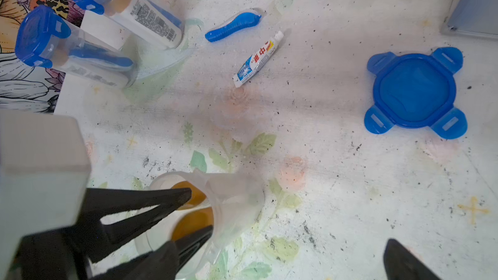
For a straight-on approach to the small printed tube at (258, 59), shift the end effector 0.04 metres to the left and 0.03 metres up.
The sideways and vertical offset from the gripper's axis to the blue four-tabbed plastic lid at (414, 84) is 0.16 metres to the right and 0.02 metres up.
